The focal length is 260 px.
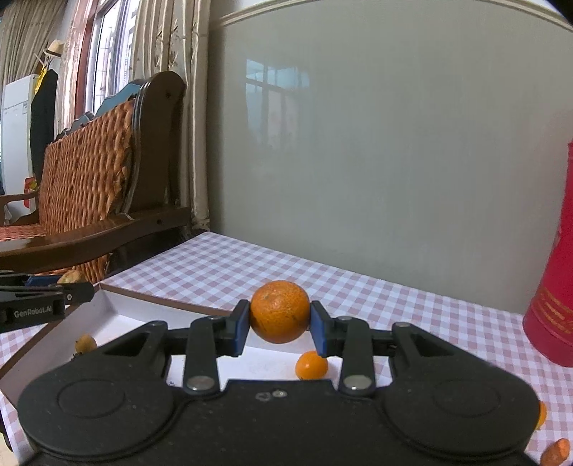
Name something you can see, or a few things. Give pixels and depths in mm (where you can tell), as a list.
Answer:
- red thermos (553, 287)
- yellowish fruit (85, 343): 223 mm

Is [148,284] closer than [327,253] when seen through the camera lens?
Yes

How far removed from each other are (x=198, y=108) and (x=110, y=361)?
62.2 centimetres

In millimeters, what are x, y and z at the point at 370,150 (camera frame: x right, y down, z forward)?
(156, -160, 427)

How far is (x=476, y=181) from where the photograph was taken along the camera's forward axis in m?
0.337

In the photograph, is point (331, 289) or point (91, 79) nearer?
point (331, 289)

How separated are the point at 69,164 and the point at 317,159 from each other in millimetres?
1010

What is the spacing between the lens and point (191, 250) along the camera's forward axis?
1.755 feet

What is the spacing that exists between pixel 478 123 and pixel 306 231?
0.392 metres

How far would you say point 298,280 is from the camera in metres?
0.434

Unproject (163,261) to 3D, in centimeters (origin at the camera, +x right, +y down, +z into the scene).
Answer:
(-22.4, 3.5, 48.0)

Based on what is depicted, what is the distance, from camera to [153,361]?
6.5 centimetres

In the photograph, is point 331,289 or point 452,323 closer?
point 452,323

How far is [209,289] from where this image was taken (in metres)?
0.402

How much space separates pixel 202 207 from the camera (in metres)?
0.640

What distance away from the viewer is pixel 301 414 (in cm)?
4.7

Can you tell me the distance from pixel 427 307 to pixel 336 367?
196 mm

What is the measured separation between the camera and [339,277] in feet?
1.464
